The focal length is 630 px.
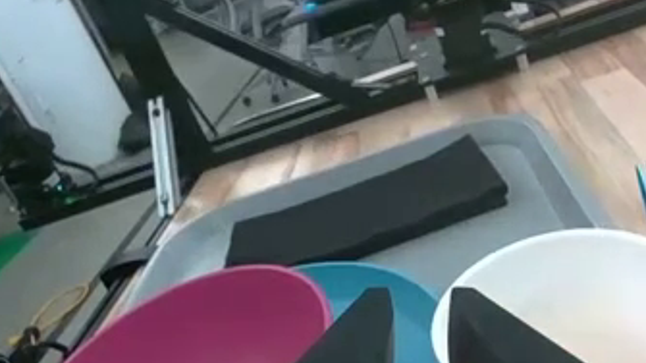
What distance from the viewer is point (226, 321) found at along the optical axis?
0.335 meters

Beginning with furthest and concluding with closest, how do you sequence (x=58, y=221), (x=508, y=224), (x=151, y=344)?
(x=58, y=221), (x=508, y=224), (x=151, y=344)

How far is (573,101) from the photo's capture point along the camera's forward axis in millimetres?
573

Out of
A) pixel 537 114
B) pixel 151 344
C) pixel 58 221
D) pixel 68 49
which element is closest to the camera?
pixel 151 344

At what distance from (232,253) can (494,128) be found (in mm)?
252

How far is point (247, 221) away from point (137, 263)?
0.124 m

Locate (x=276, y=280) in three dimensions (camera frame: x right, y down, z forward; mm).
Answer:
(-23, 50, 316)

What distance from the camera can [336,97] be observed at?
76.2 centimetres

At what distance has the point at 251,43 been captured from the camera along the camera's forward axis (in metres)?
0.749

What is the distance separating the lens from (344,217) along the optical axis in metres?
0.515

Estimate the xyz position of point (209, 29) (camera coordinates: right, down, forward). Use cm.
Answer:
(-13.1, -17.5, 73.9)

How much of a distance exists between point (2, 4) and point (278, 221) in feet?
11.838

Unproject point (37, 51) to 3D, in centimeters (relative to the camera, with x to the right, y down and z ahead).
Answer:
(-161.6, -73.7, 365.4)

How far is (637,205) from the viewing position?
399 millimetres

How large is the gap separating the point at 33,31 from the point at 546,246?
389.5cm

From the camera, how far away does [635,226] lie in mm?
379

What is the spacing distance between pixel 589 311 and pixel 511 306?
30 mm

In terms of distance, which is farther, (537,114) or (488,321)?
(537,114)

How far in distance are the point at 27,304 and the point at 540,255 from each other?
282.6 cm

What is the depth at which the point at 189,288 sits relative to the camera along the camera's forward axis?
33.5 centimetres

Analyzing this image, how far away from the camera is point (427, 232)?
1.530 feet

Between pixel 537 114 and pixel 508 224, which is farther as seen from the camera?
pixel 537 114

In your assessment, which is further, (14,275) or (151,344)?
(14,275)
